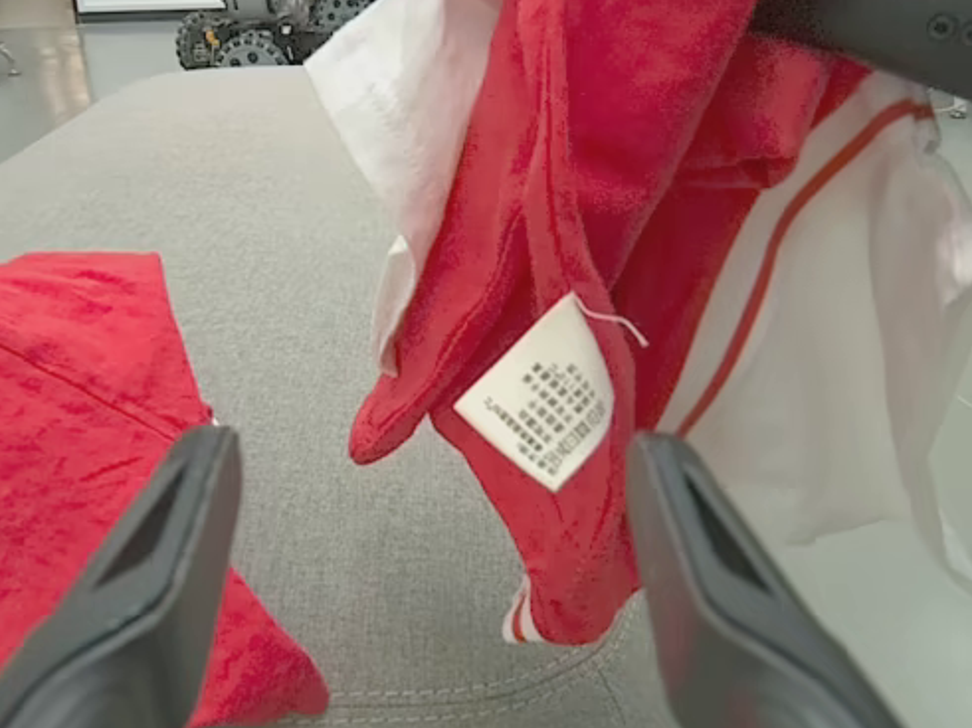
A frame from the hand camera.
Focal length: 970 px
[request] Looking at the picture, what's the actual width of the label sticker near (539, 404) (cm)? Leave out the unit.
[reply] 2.5
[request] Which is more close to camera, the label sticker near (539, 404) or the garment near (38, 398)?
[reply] label sticker
